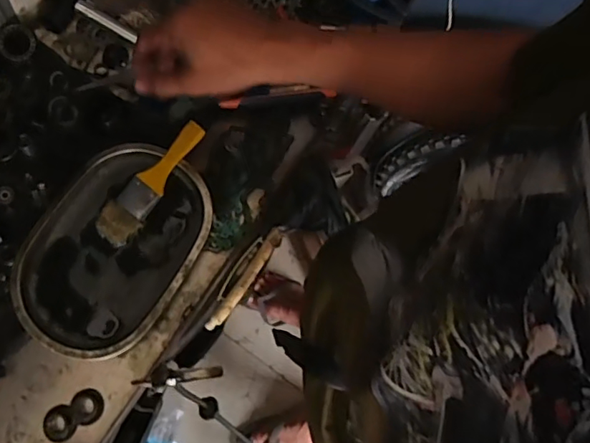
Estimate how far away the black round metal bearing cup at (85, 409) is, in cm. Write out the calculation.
Edges: (87, 388), (87, 425)
True span ≈ 3.5 cm
Apparent span = 425 - 388 = 37 px
Focal length ≈ 530 px
Distance = focal length · true span / apparent span = 530 · 3.5 / 37 = 50.1 cm
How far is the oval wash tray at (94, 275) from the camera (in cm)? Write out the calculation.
Edges: (160, 148), (36, 339)
True span ≈ 23.3 cm
Apparent span = √((160 - 36)² + (339 - 148)²) = 228 px
Distance = focal length · true span / apparent span = 530 · 23.3 / 228 = 54.2 cm
